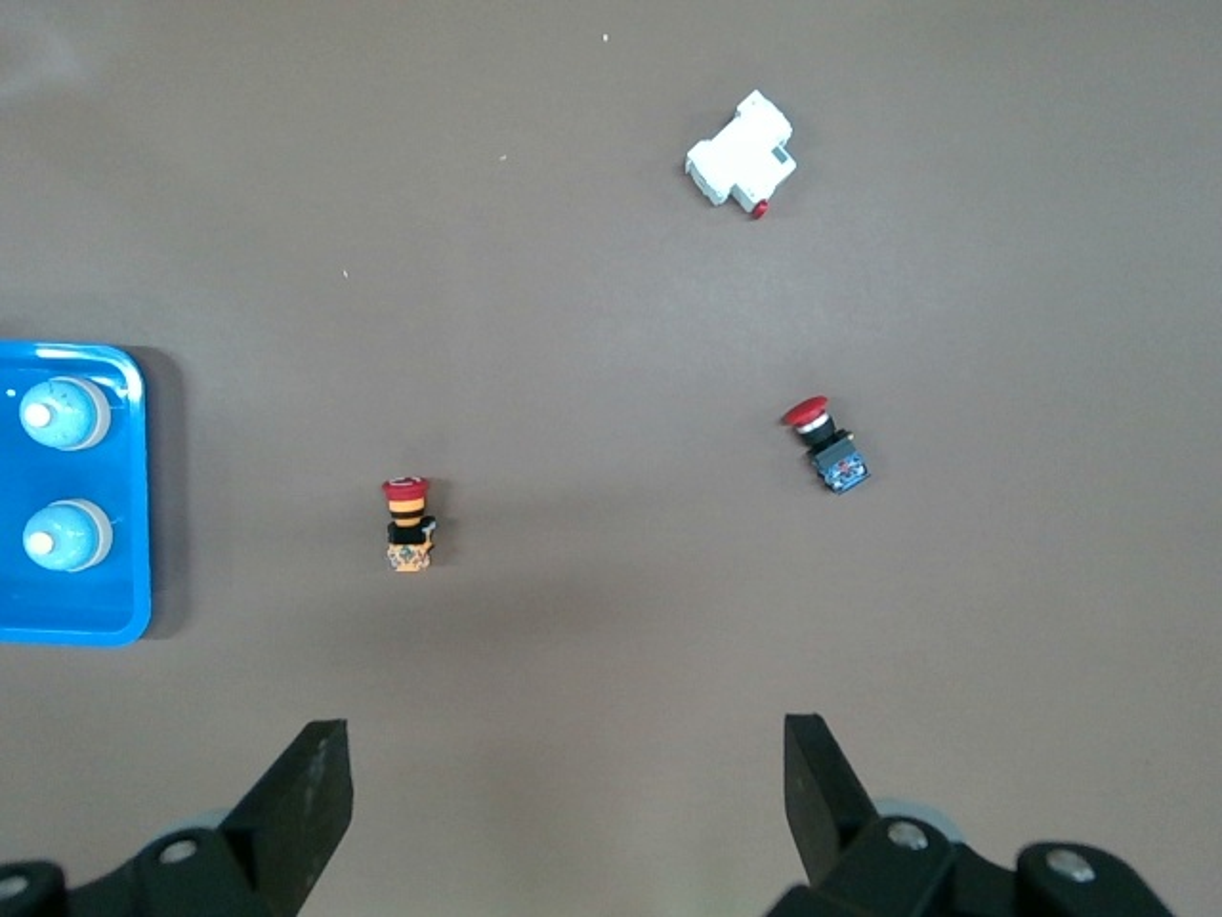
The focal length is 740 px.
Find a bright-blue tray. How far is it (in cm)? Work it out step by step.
Position in the image: (100, 606)
Endpoints: (75, 344), (75, 642)
Apparent span = 642 − 344 = 298 px
Actual span ≈ 26.2 cm
Distance from the camera = focal length × actual span ÷ apparent span = 740 × 26.2 ÷ 298 = 65.1 cm
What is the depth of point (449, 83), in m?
0.615
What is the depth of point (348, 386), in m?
0.646
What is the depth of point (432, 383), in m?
0.643
